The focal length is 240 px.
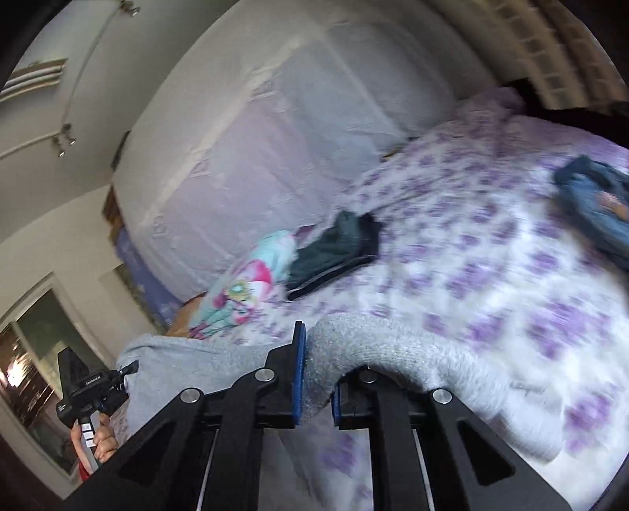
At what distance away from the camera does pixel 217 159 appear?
907 millimetres

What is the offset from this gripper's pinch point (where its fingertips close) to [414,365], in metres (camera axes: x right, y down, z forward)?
(0.032, -0.003, -0.057)

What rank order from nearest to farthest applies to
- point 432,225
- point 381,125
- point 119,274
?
point 432,225 < point 381,125 < point 119,274

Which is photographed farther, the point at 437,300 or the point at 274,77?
the point at 274,77

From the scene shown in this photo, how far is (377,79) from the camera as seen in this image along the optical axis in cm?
58.1

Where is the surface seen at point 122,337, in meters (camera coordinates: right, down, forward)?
(-1.544, 0.553, 1.414)

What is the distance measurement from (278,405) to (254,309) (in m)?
0.665

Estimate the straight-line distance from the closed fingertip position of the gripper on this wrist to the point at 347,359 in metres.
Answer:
0.051

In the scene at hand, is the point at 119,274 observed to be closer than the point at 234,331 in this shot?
No

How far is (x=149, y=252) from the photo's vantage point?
120.0 cm

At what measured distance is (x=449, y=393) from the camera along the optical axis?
6.1 centimetres

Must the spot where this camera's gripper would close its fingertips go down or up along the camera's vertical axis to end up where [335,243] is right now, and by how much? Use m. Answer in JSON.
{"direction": "up", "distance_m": 0.094}

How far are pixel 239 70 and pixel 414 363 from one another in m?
1.095

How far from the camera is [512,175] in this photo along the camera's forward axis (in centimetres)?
34.5

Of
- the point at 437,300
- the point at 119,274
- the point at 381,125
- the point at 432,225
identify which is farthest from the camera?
the point at 119,274

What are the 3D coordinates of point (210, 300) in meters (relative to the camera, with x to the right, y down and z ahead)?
(-0.371, 0.116, 0.795)

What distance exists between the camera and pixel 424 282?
0.334 m

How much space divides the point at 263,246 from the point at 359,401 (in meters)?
0.892

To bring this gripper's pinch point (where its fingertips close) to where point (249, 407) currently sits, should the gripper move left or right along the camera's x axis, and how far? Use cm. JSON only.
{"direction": "left", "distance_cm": 2.0}

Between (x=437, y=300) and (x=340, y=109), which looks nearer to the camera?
(x=437, y=300)

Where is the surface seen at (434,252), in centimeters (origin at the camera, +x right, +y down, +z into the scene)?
(20.1, -2.6, 37.4)

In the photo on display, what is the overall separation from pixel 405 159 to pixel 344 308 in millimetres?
519

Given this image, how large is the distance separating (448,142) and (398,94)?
0.220 metres

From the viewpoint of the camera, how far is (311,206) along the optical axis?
0.929 m

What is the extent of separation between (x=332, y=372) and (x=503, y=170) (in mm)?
579

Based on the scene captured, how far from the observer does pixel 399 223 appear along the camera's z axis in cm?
57.3

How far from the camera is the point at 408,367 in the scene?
0.237ft
